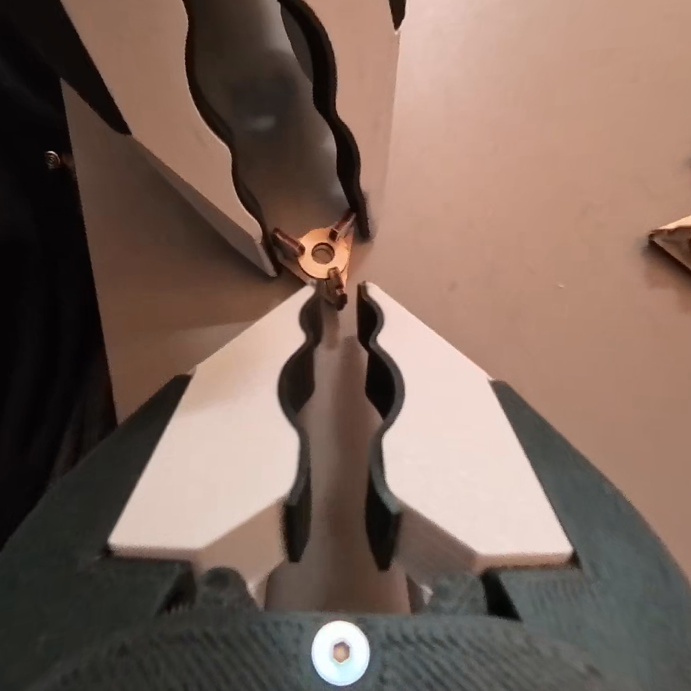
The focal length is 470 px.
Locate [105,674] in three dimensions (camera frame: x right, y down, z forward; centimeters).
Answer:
(-2.5, 3.3, 4.9)

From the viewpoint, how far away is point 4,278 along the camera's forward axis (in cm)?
17.6

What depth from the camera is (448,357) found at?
10.1 cm

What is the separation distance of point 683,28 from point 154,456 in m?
0.234

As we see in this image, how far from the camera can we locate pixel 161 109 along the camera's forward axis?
0.115m

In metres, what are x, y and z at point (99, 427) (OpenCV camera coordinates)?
(-0.115, 0.037, 0.220)

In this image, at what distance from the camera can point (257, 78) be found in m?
0.170

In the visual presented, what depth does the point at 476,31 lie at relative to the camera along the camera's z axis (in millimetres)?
173

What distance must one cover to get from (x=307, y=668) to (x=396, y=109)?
0.174m

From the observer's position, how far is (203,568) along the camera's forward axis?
0.064 meters

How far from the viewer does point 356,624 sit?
5.4 centimetres

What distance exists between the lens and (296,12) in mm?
120

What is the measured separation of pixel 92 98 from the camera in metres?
0.109

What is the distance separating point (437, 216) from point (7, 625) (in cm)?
15.9

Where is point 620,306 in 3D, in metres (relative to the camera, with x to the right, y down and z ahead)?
(0.101, -0.015, 0.173)
